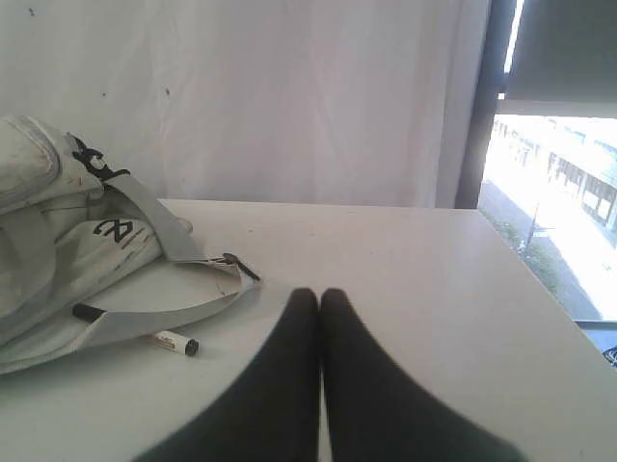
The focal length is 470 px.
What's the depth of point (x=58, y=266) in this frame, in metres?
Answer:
It's roughly 0.505 metres from the lens.
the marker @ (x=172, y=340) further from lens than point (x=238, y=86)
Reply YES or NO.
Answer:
NO
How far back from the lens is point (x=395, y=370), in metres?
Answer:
0.083 metres, roughly.
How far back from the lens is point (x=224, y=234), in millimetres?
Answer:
Close to 657 millimetres.
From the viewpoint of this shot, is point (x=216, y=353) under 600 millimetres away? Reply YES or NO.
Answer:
YES
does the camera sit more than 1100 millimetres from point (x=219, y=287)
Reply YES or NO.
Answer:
NO
